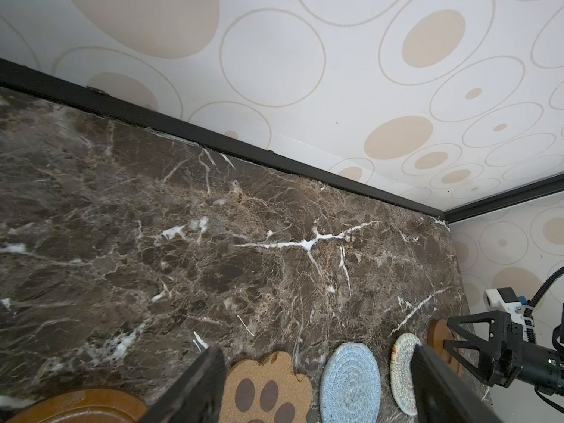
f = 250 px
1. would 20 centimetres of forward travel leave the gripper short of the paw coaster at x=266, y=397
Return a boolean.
False
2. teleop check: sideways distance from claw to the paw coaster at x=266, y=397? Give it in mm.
left 49
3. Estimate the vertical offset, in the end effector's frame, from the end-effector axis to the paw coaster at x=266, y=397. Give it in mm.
down 168
